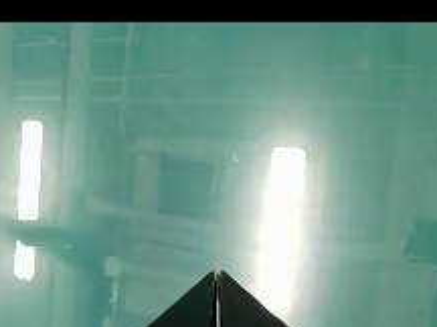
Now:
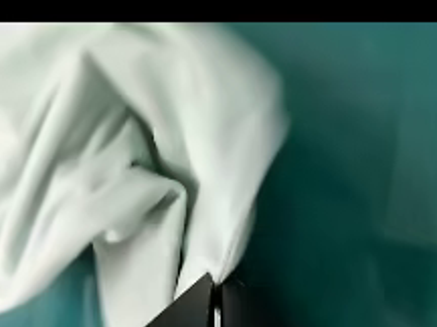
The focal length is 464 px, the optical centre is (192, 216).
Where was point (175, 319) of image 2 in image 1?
on the gripper
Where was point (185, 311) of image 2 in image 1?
on the gripper
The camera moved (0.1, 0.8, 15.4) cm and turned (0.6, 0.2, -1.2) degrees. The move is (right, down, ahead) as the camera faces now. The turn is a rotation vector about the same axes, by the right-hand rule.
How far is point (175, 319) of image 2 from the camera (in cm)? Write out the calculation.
In image 1: it moves with the camera, so can't triangulate
Estimated depth ≈ 12.6 cm
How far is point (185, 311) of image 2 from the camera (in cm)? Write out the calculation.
In image 1: it moves with the camera, so can't triangulate
Estimated depth ≈ 13.2 cm
